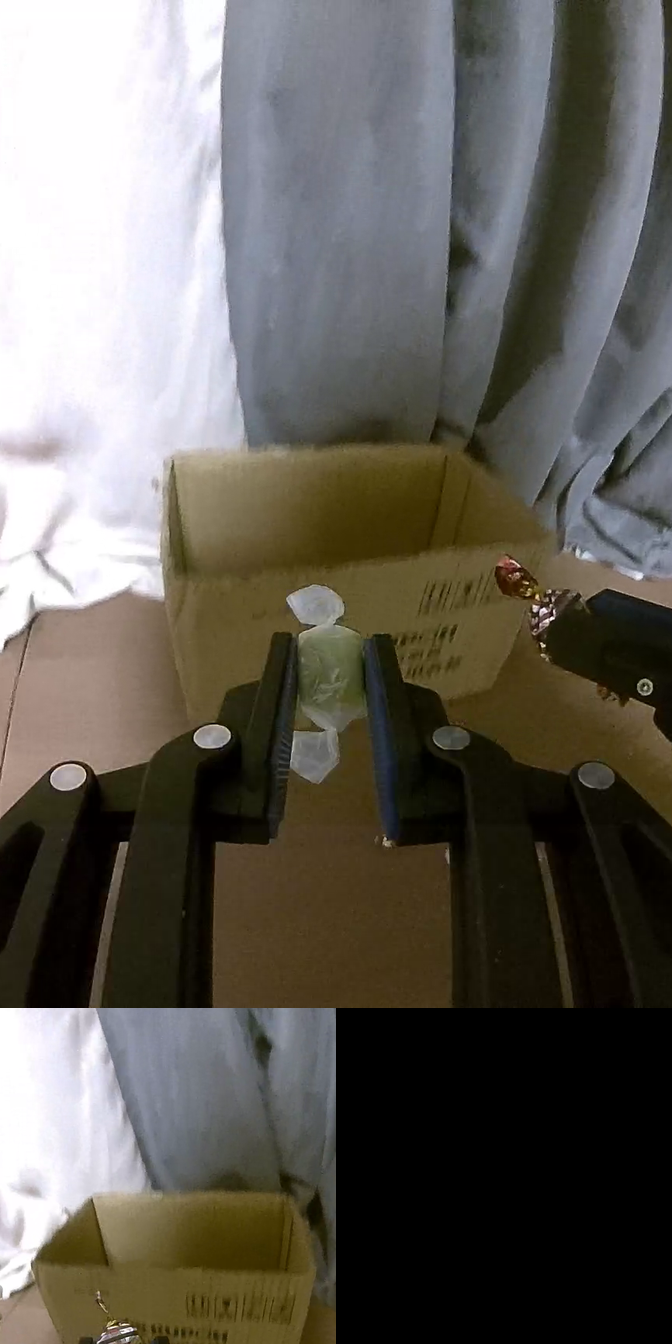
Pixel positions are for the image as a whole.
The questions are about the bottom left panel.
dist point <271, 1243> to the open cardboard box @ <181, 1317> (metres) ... 0.160
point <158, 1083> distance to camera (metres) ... 0.361
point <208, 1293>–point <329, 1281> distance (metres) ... 0.202
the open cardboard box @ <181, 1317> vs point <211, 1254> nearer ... open cardboard box @ <181, 1317>
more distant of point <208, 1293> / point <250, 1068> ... point <250, 1068>
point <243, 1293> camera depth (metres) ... 0.209
